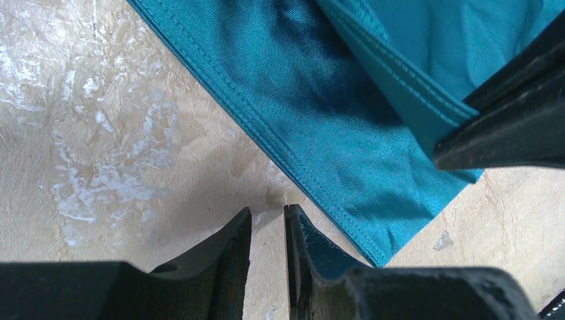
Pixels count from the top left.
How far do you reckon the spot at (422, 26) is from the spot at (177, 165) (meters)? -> Somewhere around 0.143 meters.
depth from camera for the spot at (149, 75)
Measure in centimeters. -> It's 11.8 centimeters away.
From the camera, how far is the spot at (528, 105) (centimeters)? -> Looks like 7.4 centimeters.
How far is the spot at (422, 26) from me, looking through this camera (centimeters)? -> Looks like 14.9 centimeters.
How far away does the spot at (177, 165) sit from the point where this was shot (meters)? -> It's roughly 0.132 meters from the lens.
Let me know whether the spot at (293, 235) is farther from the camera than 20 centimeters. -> no
